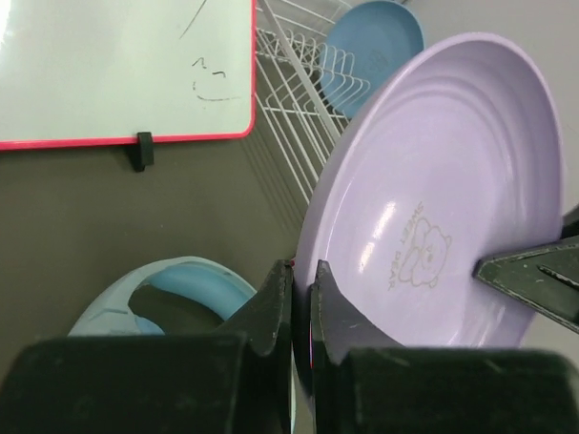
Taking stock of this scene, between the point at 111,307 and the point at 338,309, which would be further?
the point at 111,307

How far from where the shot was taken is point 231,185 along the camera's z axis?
445 mm

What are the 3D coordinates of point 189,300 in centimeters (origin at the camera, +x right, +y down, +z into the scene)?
(-9.1, 7.6, 34.0)

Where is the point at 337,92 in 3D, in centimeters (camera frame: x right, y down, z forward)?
(9.0, -23.4, 69.8)

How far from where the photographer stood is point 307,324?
0.278ft

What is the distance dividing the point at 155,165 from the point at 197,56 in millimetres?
121

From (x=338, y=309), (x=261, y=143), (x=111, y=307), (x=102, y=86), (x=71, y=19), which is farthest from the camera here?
(x=261, y=143)

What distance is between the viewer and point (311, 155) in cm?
58.5

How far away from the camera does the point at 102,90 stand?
31.8cm

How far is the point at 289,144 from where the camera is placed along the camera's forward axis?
554mm

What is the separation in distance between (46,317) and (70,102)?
0.17 meters

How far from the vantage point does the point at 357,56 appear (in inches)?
26.41

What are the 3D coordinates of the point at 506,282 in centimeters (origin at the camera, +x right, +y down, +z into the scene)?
(13.0, 3.9, 21.7)

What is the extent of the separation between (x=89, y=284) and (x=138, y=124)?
0.15 metres

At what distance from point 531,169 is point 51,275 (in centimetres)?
33.4

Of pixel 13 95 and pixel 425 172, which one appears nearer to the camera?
pixel 425 172

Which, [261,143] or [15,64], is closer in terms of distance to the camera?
[15,64]

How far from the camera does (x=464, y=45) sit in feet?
0.49

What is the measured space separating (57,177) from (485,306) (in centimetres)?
33.9

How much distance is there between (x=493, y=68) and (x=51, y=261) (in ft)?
1.03

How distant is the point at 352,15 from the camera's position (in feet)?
2.15

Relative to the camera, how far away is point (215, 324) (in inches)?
13.64

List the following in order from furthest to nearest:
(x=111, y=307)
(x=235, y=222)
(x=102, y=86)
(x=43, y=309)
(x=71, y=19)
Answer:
(x=235, y=222) → (x=102, y=86) → (x=71, y=19) → (x=43, y=309) → (x=111, y=307)
